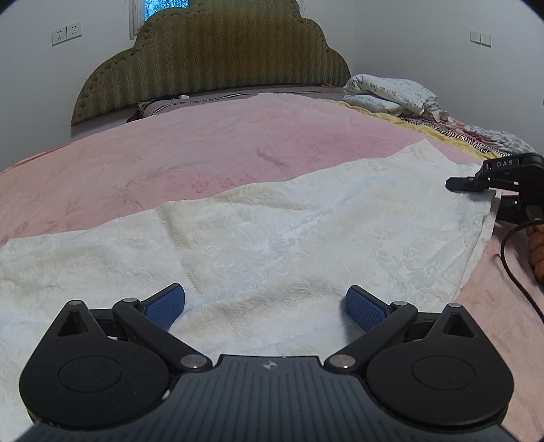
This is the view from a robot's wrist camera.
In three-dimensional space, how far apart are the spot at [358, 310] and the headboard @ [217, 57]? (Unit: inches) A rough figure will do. 59
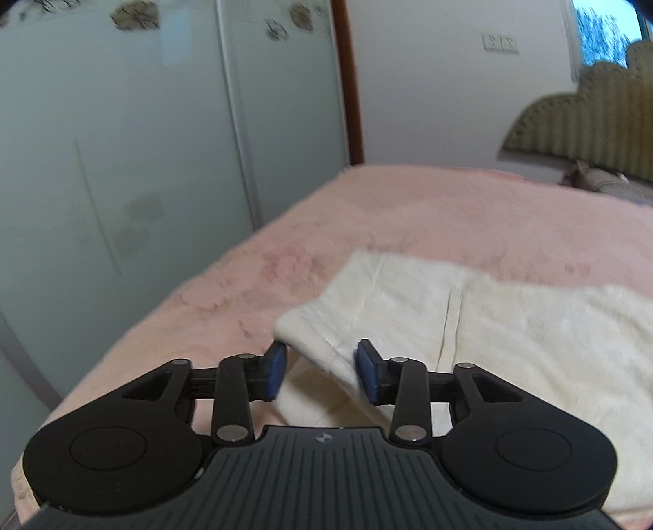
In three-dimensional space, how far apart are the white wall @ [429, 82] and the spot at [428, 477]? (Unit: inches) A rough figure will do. 62
